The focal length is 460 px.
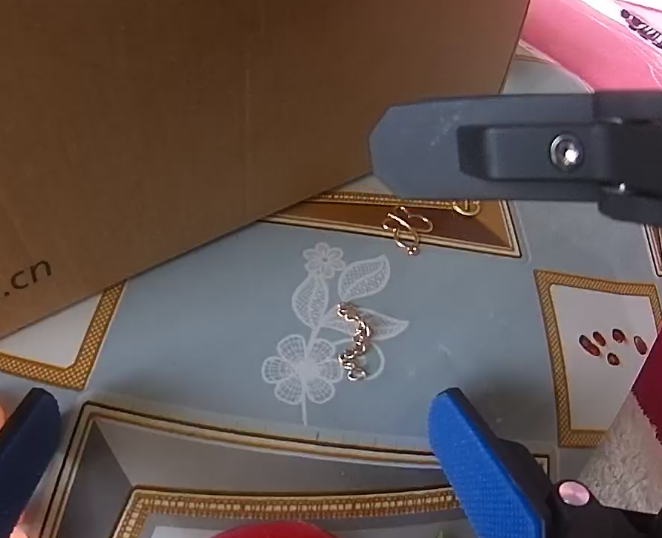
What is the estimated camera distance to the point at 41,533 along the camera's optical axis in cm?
8.1

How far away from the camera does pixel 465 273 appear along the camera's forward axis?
0.501 ft

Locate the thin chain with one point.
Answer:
(356, 345)

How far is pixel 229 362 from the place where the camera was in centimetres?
12.0

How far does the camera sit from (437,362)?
13.0 centimetres

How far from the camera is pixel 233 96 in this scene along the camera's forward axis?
0.10m

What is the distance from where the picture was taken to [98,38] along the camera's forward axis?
0.07m

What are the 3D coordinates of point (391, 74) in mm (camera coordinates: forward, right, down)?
(136, 21, -61)

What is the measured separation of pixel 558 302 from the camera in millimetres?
152

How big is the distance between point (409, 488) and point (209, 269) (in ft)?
0.28

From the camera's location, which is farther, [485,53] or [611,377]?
[485,53]

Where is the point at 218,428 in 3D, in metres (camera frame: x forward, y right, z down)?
(0.108, -0.027, 0.040)

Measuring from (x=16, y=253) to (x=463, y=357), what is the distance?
127 mm

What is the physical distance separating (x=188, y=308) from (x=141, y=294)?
0.01 meters

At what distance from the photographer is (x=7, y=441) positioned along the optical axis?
70 millimetres

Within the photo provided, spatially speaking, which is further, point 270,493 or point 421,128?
point 270,493

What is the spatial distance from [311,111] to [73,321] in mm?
94
